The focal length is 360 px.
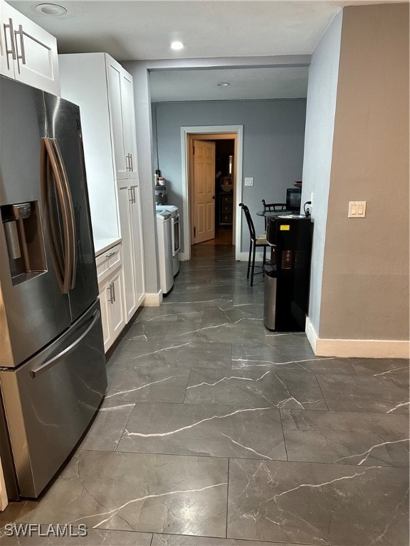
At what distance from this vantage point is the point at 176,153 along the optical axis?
18.4 ft

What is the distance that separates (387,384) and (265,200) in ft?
12.3

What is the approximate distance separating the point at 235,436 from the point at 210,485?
0.34m

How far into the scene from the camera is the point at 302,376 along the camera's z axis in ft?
8.18

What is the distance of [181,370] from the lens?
261 cm

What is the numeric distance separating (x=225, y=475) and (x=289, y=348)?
1.41 meters

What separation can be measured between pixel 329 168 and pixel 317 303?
1013 mm

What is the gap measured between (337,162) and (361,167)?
0.17 metres

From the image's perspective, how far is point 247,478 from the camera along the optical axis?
167 cm

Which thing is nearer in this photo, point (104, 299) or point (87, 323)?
point (87, 323)

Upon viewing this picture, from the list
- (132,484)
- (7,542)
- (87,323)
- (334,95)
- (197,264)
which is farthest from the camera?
(197,264)

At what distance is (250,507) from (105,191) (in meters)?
2.36

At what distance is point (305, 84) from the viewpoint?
14.4 ft

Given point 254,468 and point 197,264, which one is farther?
point 197,264

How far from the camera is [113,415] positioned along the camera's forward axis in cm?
212

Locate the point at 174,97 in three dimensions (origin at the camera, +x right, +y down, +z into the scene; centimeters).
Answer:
(-43, -249, 504)

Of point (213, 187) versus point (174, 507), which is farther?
point (213, 187)

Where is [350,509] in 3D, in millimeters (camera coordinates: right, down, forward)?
(619, 1006, 1515)

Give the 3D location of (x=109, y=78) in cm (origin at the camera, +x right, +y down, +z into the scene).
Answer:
(-73, -149, 272)

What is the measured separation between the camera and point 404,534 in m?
1.41

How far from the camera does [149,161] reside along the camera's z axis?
3.55m

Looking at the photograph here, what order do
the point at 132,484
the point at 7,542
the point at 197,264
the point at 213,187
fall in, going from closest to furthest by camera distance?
1. the point at 7,542
2. the point at 132,484
3. the point at 197,264
4. the point at 213,187

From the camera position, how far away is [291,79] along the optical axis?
4188 millimetres
